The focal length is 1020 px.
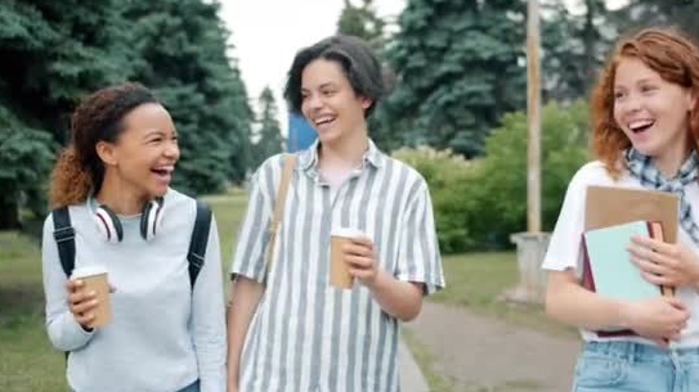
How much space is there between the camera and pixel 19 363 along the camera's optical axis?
30.4 feet

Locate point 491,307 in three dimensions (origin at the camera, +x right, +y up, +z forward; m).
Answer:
(1.87, -1.48, 13.44)

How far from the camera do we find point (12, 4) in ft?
38.7

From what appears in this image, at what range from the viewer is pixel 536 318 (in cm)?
1245

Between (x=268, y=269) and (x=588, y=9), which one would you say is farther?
(x=588, y=9)

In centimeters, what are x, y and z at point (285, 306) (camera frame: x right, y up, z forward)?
(-19, -33, 305)

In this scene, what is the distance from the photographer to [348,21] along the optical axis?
65.8m

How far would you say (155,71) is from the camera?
32328mm

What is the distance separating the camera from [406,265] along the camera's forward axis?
3022mm

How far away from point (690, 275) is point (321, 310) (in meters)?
1.05

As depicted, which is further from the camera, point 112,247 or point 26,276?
point 26,276

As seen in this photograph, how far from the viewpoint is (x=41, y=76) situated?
485 inches

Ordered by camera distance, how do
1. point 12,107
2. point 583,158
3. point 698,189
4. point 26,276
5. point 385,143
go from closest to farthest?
point 698,189 < point 12,107 < point 26,276 < point 583,158 < point 385,143

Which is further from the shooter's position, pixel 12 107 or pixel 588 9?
pixel 588 9

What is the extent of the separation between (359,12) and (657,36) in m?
65.0

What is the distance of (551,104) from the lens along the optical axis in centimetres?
2245

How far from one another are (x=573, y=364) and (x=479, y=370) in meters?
0.90

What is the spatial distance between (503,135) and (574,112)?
1848mm

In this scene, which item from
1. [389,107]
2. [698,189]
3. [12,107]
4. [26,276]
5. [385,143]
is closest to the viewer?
[698,189]

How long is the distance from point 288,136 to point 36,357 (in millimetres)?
8128

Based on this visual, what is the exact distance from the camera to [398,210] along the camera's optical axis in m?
3.06

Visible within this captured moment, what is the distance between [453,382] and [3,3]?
22.5ft

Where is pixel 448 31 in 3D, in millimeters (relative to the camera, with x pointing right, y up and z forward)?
(3180, 5285, 32790)
